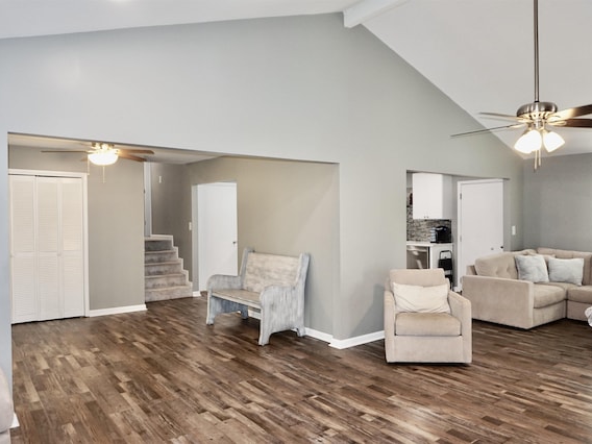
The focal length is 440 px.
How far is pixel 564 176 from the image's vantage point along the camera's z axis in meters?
6.77

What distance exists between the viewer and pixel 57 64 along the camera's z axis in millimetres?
2959

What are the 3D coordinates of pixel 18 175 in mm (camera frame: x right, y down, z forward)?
(-3638, -608, 5745)

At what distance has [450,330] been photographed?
3.98 m

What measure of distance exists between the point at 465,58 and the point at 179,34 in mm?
3322

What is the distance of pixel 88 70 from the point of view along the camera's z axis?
307 centimetres

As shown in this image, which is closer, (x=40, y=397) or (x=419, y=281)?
(x=40, y=397)

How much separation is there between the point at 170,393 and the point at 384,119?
3605mm

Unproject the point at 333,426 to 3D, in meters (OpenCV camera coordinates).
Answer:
(0.25, 1.37, 2.92)

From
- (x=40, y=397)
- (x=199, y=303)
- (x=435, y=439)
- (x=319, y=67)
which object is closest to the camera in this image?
(x=435, y=439)

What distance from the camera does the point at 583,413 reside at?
3.07 metres

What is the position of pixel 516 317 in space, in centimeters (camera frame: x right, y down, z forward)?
(267, 116, 528)

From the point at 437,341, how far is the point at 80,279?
191 inches

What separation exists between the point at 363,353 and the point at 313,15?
3.50m

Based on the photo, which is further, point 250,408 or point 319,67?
point 319,67

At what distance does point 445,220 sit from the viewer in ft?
25.9

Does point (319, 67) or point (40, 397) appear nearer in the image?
point (40, 397)

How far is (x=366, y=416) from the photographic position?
10.0 ft

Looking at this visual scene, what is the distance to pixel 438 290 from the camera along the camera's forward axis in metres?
4.35

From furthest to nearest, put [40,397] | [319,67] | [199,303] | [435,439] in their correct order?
1. [199,303]
2. [319,67]
3. [40,397]
4. [435,439]

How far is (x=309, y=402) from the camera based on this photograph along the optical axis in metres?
3.30

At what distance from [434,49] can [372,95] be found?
907 millimetres

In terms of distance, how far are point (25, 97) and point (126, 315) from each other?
4117 millimetres
